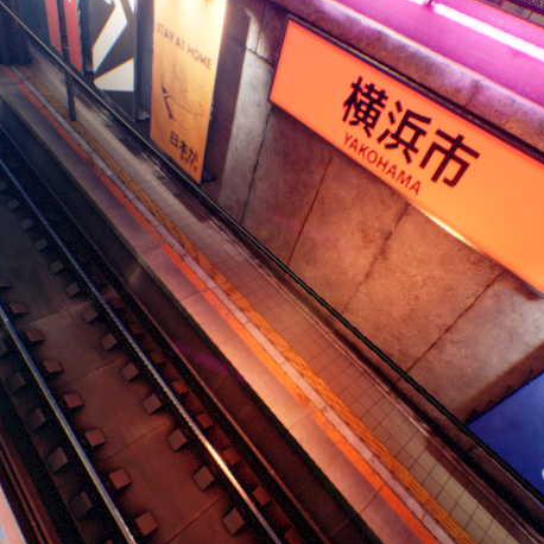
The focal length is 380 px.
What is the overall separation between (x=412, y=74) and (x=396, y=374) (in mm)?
6162

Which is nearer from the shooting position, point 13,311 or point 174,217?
point 13,311

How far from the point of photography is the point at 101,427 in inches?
314

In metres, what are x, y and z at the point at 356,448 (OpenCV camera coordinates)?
(1.79, 3.72, 7.79)

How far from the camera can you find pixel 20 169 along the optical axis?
1326cm

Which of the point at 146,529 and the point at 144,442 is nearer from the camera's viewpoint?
the point at 146,529

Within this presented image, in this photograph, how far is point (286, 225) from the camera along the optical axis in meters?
9.83

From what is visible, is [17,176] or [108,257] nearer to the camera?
[108,257]

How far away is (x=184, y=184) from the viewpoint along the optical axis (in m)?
12.7

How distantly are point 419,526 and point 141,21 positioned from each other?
14504mm

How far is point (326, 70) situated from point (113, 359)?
790cm

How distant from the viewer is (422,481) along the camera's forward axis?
7.62 meters

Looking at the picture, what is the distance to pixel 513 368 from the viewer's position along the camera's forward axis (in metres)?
6.77

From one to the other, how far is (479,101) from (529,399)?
474cm

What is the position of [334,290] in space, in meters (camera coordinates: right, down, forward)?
(1.54, 0.47, 9.35)

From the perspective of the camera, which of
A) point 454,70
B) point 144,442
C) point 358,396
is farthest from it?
point 358,396

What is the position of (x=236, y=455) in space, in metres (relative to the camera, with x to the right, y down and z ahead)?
(-0.78, 4.08, 8.22)

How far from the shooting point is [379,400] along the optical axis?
879 cm

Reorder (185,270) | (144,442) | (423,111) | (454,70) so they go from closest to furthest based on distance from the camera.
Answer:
(454,70) → (423,111) → (144,442) → (185,270)

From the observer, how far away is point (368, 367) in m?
9.23

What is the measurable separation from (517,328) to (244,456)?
6.18m

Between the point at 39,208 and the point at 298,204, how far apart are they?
8.52m

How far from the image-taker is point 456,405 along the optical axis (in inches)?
309
